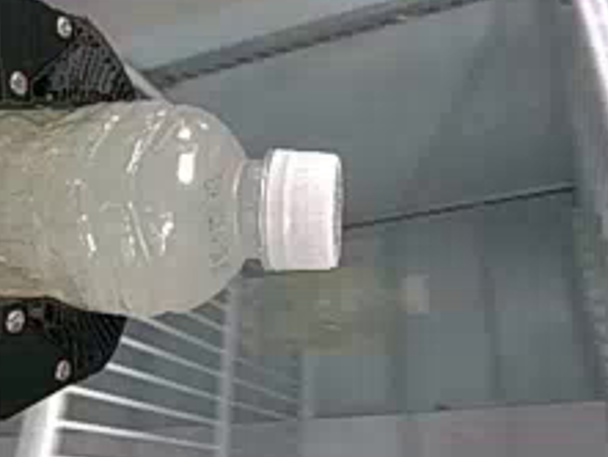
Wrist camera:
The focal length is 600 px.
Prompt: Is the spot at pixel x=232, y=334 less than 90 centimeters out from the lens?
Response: Yes.

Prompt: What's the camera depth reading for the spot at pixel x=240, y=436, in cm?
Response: Looks like 59.9 centimeters.

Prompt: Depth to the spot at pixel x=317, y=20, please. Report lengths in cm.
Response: Somewhere near 36.7 centimeters.

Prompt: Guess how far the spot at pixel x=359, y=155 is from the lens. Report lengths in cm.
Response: Estimated at 51.0 centimeters.

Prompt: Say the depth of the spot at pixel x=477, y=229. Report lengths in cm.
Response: Somewhere near 61.4 centimeters.

